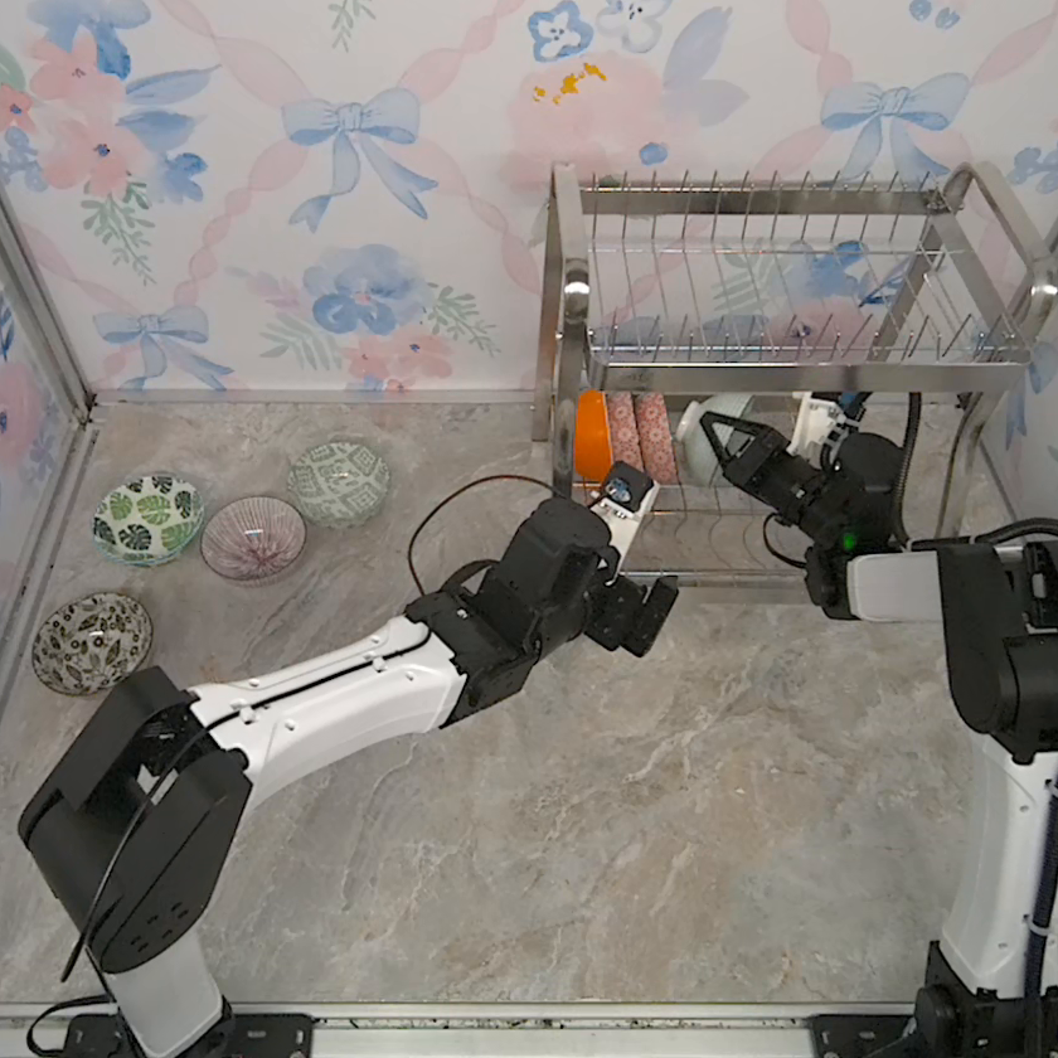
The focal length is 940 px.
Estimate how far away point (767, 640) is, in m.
1.01
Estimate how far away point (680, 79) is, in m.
0.95
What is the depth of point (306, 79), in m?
0.96
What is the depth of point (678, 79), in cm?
95.2
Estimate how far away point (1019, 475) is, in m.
1.20
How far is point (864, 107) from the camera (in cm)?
97.2
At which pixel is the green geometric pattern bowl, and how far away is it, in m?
(331, 483), 1.118 m
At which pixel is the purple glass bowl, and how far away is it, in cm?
(252, 537), 106.6 cm
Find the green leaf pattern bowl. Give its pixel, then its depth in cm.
(145, 519), 108.4 cm
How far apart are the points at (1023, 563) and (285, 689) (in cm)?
50.7
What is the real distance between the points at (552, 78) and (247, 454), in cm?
56.3
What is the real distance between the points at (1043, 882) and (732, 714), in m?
0.36
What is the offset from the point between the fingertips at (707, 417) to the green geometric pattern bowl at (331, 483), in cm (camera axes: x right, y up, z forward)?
-41.9, -6.9, 11.0
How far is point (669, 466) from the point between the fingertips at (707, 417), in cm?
7.0
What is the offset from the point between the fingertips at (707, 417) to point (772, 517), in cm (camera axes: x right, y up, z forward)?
5.0, -10.5, -6.5
